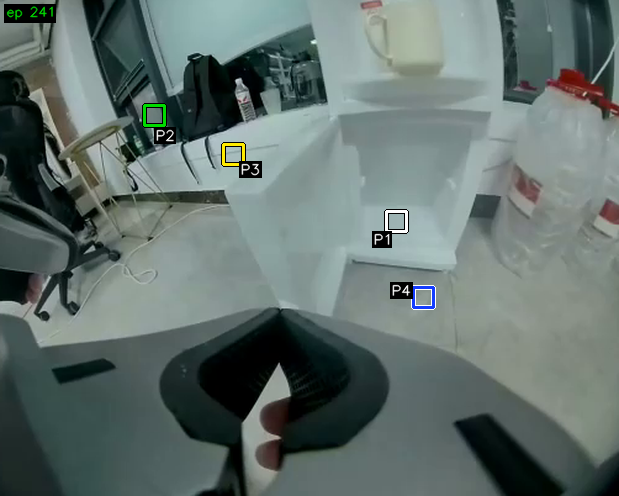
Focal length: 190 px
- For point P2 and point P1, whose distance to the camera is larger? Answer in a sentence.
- In this photo, of point P2 and point P1, the more distant one is point P2.
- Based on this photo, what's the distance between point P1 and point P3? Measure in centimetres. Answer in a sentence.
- The distance of point P1 from point P3 is about 71.3 centimeters.
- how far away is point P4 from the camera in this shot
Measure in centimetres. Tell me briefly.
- Point P4 lies at roughly 43.7 centimeters from the camera.
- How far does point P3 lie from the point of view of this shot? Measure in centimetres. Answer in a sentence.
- In this image, the depth of point P3 is roughly 72.4 centimeters.
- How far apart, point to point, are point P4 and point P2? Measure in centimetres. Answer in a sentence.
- The straight-line distance between point P4 and point P2 is 220.0 centimeters.
